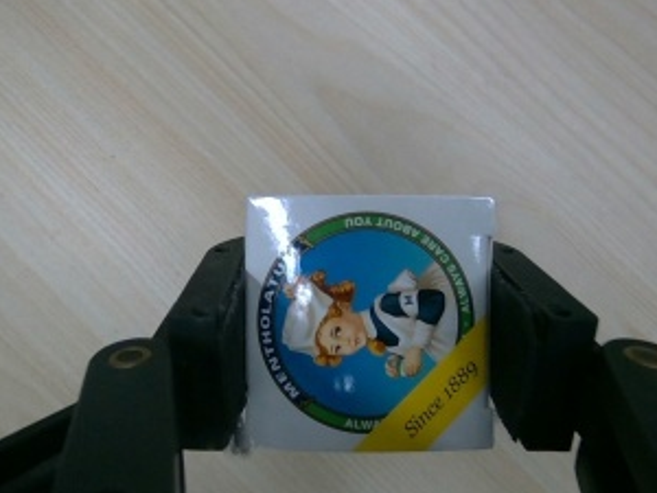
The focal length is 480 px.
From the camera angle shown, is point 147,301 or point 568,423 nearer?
point 568,423

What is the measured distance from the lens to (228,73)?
0.629 feet

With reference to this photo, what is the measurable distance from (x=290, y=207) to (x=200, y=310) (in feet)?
0.080

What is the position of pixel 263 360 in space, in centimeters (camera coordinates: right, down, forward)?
(-1.1, 2.0, 8.3)

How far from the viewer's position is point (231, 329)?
76 mm

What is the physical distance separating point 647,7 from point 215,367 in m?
0.225

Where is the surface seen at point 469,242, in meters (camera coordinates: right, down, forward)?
(0.025, -0.001, 0.084)

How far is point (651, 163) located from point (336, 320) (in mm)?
177

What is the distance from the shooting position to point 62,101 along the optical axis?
0.190 m

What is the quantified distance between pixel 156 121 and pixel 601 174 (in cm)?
18.0

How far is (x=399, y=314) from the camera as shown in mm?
82

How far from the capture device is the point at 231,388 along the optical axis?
0.076 m

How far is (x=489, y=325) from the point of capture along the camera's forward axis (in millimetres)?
84

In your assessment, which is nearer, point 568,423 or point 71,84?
point 568,423

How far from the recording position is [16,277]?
0.187 meters

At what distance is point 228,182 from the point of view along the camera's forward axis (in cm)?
19.0

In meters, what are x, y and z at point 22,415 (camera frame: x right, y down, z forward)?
(-0.121, 0.067, 0.184)

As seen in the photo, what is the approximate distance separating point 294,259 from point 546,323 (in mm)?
41

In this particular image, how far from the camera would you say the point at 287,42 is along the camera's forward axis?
19.3 cm

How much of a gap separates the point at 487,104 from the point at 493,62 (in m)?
0.018

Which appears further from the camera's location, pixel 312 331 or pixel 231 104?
pixel 231 104
